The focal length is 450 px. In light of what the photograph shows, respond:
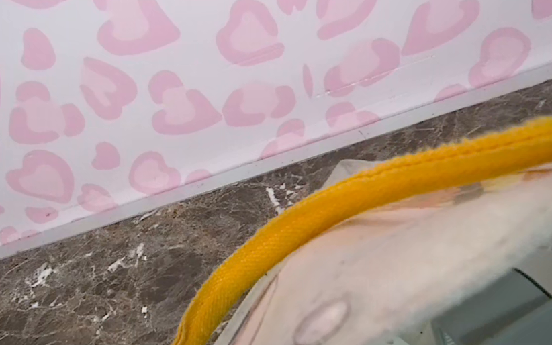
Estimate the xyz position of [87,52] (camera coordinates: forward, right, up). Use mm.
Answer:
(407, -174, 100)

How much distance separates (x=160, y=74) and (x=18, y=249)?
0.267m

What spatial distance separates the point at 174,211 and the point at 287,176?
5.00 inches

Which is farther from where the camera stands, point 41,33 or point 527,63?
point 527,63

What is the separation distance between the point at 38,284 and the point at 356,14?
0.413 meters

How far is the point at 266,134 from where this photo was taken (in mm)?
508

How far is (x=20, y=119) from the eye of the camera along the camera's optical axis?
1.425 feet

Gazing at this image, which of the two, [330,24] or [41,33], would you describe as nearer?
[41,33]

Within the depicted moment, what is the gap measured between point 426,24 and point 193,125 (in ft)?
0.796

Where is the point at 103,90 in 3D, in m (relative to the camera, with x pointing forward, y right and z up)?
(0.435, -0.170, 0.073)

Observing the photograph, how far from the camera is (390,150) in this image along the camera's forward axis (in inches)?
18.47

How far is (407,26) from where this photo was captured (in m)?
0.460

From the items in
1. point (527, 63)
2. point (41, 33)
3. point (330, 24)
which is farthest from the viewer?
point (527, 63)

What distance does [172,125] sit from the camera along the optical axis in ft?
1.563

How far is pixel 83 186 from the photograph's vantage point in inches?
19.86

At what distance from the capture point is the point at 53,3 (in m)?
0.376

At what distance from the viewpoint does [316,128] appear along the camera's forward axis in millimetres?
513

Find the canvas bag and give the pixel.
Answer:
(396, 246)
